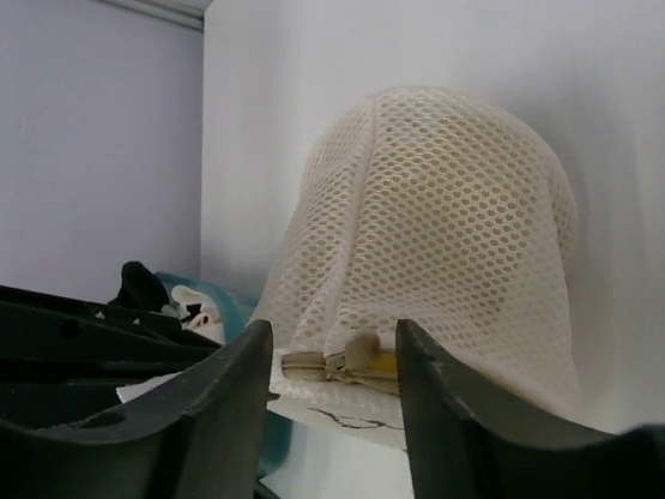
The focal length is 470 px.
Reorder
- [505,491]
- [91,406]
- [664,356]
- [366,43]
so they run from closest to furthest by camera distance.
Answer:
[505,491], [91,406], [664,356], [366,43]

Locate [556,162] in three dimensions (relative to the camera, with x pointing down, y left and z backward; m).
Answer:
(-0.041, -0.107, -0.221)

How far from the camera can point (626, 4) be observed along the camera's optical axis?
0.242 metres

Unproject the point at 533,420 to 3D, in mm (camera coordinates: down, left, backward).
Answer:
(27, -31, -71)

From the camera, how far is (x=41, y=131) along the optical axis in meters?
0.743

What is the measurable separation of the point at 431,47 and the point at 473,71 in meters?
0.051

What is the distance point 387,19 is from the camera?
15.89 inches

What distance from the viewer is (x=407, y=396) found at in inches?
4.96

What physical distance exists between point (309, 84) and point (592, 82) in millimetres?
316

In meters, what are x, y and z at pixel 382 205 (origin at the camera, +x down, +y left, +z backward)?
(-0.020, -0.023, -0.217)

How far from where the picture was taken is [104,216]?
0.789 metres

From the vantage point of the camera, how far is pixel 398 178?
220mm

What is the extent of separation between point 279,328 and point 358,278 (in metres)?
0.040

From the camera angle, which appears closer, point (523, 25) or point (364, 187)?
point (364, 187)

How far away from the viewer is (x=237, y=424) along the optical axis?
98 mm

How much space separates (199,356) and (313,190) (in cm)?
10.2

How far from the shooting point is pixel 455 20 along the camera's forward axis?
34.0 centimetres

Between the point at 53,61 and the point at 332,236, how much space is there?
0.750 meters

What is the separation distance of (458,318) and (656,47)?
172mm

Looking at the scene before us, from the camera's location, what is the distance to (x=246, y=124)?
25.52 inches

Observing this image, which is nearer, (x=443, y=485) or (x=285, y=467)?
(x=443, y=485)

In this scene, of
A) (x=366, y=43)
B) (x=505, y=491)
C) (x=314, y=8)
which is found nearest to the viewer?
(x=505, y=491)

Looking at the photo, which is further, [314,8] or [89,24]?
[89,24]
